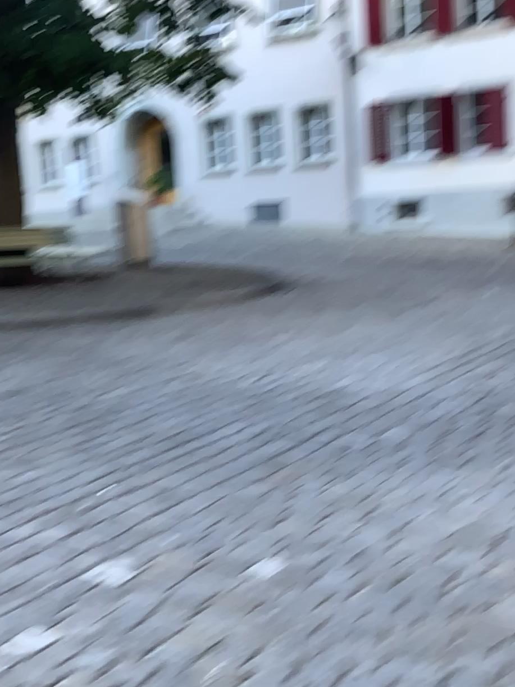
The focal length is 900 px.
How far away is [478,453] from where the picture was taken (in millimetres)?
4241

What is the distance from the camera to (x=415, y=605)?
2.78 metres

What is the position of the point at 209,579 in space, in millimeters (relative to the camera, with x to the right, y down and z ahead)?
(-157, 772, 2962)

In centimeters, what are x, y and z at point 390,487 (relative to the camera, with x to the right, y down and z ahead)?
(56, 61, 384)

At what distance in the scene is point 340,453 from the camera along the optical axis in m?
4.32

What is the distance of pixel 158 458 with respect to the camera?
431 centimetres

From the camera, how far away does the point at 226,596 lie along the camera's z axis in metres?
2.84

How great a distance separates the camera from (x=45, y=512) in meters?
3.61

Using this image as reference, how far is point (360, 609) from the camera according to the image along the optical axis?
2748 mm

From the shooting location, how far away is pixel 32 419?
16.2 feet

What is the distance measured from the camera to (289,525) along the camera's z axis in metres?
3.43
